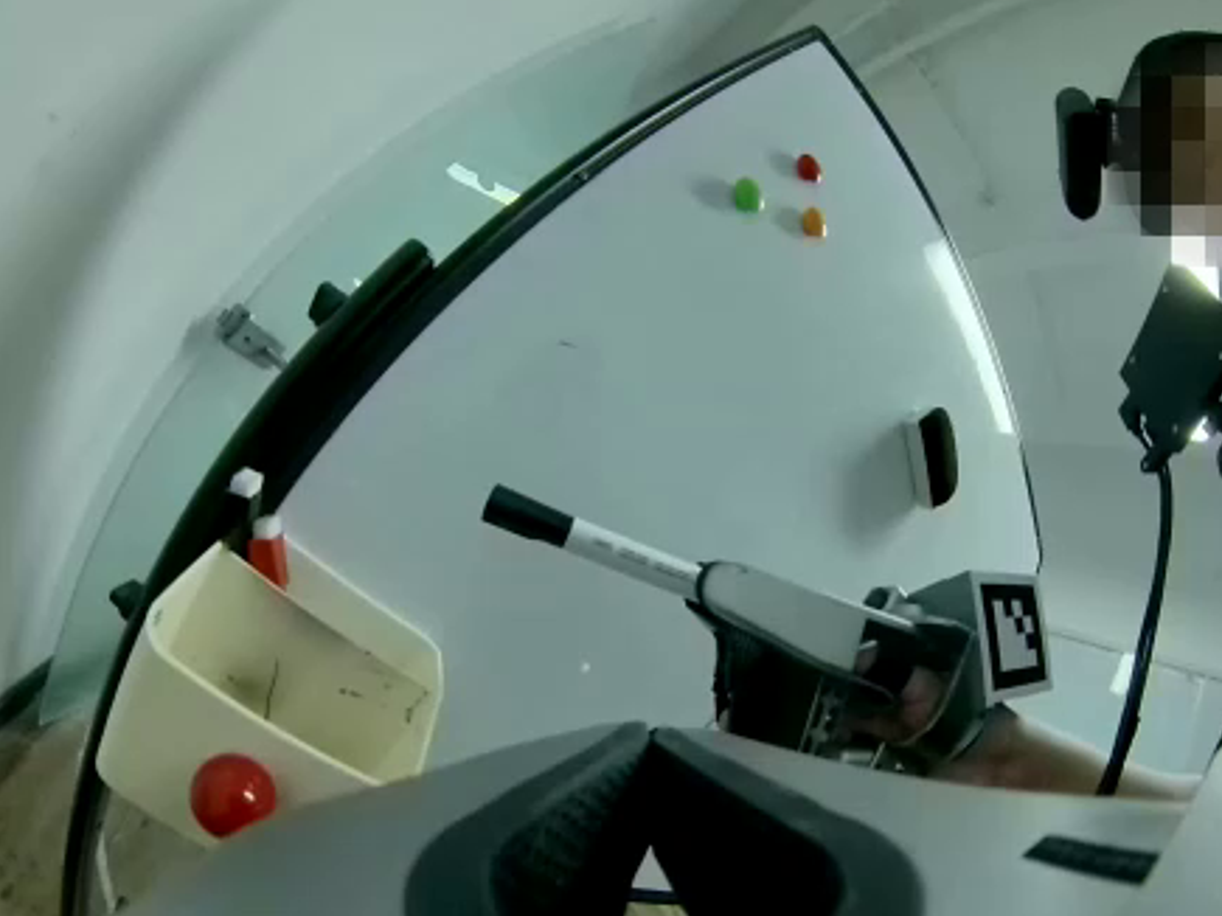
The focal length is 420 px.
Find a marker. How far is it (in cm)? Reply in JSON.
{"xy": [518, 515], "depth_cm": 17.4}
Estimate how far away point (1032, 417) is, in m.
2.43
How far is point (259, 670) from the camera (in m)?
0.14
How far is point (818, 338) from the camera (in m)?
0.35
